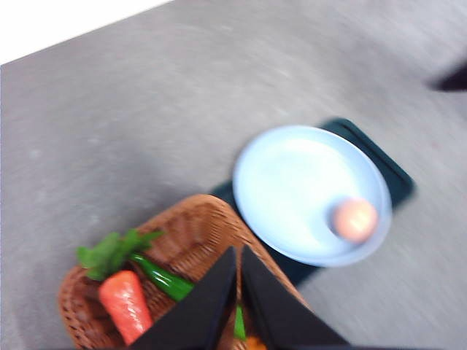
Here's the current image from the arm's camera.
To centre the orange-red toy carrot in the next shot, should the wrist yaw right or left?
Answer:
left
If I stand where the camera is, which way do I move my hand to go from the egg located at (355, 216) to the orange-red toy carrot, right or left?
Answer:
left
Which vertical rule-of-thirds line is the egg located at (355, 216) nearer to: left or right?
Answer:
right
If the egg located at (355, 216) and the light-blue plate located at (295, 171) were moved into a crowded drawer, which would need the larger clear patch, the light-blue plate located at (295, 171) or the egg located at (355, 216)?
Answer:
the light-blue plate
